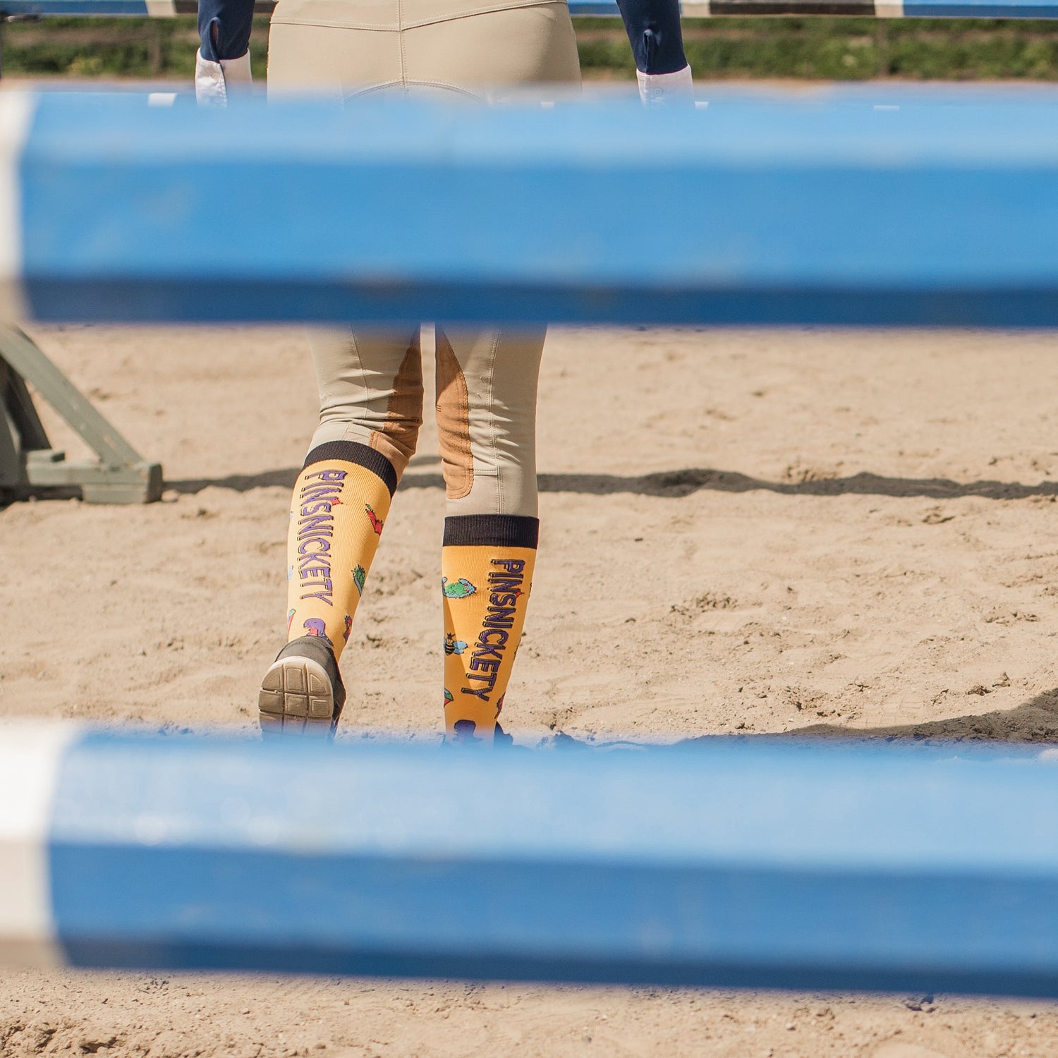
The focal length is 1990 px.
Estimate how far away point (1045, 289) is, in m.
1.419
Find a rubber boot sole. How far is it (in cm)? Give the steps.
Position in the image: (296, 698)
Opposite edges: (287, 657), (304, 734)
Apparent size = √((304 − 287)² + (734 − 657)²) = 79 px
Real size ≈ 9.2 cm
Distance = focal length × real size ÷ apparent size = 1990 × 9.2 ÷ 79 = 231.7 cm
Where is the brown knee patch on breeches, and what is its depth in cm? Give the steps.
Position in the image: (454, 421)
Opposite edges: (439, 328), (460, 497)
Apparent size = √((460 − 439)² + (497 − 328)²) = 170 px
Real size ≈ 21.3 cm
Distance = focal length × real size ÷ apparent size = 1990 × 21.3 ÷ 170 = 249.3 cm
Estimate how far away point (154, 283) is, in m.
1.436
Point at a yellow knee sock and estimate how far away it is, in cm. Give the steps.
Position in the image: (484, 616)
Opposite edges: (469, 740), (494, 514)
Apparent size = √((494 − 469)² + (740 − 514)²) = 227 px
Real size ≈ 28.7 cm
Distance = focal length × real size ÷ apparent size = 1990 × 28.7 ÷ 227 = 251.6 cm
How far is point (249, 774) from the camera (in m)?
1.479
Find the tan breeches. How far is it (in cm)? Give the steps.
Position in the image: (463, 406)
Opposite edges: (313, 355), (535, 451)
Apparent size = √((535 − 313)² + (451 − 355)²) = 242 px
Real size ≈ 30.3 cm
Distance = focal length × real size ÷ apparent size = 1990 × 30.3 ÷ 242 = 249.2 cm
